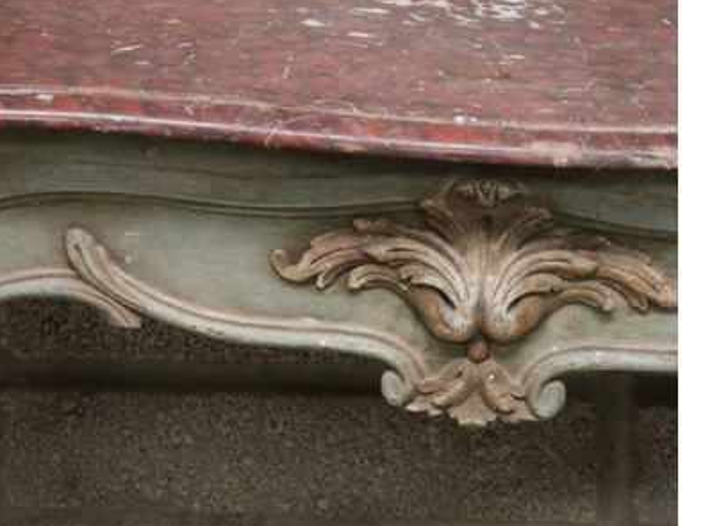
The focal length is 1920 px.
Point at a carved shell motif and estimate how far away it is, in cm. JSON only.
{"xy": [479, 284], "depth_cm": 103.5}
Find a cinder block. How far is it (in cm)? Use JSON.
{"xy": [289, 455], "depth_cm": 153.3}
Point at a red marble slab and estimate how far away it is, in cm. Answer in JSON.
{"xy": [302, 40], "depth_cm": 110.0}
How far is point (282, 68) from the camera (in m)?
1.041
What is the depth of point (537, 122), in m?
0.983
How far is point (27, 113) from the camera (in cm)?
96.8
